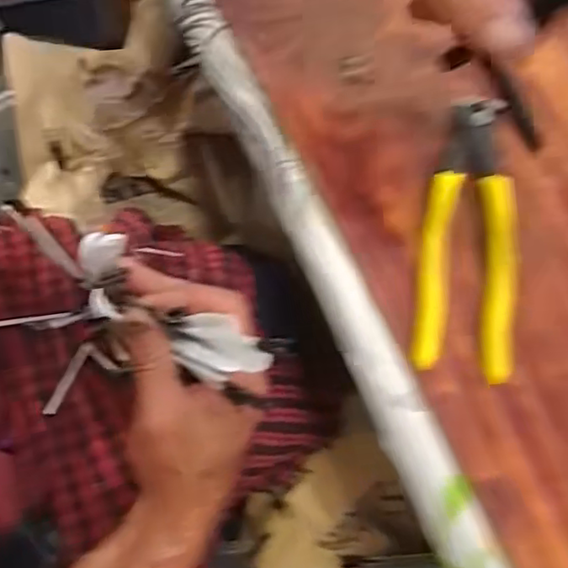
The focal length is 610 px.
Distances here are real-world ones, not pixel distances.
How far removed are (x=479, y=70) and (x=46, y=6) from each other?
0.26 m

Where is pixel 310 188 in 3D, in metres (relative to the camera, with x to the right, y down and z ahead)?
(0.014, -0.059, 0.382)

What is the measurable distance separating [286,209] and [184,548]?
208mm

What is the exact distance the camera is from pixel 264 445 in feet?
1.87

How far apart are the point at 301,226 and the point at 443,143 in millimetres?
98

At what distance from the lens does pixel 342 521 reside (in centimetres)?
63.3

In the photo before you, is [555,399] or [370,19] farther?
[370,19]

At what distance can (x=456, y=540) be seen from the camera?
338mm

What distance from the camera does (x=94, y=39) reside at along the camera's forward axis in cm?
30.9

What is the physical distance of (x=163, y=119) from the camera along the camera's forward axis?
688 millimetres

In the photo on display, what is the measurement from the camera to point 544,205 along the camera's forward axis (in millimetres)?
385

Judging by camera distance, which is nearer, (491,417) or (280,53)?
(491,417)

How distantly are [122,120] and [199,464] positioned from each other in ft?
1.66

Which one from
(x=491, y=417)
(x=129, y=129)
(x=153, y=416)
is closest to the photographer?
(x=153, y=416)

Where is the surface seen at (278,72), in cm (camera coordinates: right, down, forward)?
(-0.6, -13.6, 39.7)

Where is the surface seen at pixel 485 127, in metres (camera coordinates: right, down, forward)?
(0.116, -0.093, 0.383)

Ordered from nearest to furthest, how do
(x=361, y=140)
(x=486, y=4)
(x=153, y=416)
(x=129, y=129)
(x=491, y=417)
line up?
1. (x=486, y=4)
2. (x=153, y=416)
3. (x=491, y=417)
4. (x=361, y=140)
5. (x=129, y=129)

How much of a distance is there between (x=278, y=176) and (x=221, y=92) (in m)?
0.07

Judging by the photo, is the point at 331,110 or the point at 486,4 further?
the point at 331,110

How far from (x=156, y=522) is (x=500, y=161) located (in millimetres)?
284

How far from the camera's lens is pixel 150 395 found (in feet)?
0.98

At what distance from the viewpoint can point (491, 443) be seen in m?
0.34

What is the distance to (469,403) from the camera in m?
0.34
